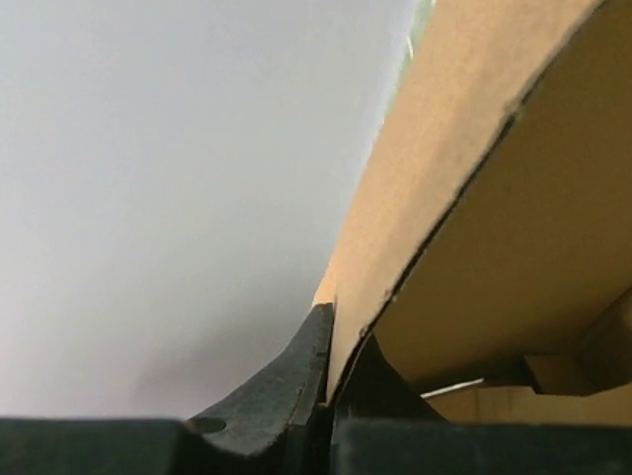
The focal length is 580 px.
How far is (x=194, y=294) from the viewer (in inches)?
29.61

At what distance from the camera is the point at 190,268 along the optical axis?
0.71m

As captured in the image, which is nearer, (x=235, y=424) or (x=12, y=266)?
(x=235, y=424)

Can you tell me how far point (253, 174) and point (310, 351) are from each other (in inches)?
21.14

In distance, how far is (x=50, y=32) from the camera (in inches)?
18.95

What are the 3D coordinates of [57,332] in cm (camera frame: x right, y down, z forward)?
(-32.1, 11.9, 73.6)

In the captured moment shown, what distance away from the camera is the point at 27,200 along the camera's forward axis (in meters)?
0.59

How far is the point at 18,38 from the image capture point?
478 millimetres

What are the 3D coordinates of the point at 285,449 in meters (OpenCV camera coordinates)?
(-0.003, 0.023, 0.061)

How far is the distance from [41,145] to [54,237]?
12.0 cm

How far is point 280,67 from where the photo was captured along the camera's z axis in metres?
0.55

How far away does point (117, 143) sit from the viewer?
569 millimetres

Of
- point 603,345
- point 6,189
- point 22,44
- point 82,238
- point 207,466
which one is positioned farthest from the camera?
point 82,238

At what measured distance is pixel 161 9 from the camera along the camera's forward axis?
48.9 centimetres

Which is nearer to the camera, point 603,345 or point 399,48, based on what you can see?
point 603,345

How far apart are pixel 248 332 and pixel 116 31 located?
46.6 centimetres

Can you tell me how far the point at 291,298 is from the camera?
807 millimetres

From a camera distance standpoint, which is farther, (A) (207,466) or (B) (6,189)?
(B) (6,189)

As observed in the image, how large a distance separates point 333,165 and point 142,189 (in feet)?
0.68

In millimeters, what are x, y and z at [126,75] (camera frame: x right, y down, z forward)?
(-166, -143, 522)

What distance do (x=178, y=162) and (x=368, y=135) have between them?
0.20 meters

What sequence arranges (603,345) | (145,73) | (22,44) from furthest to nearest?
(145,73) > (22,44) > (603,345)

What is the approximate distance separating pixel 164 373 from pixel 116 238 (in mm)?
282
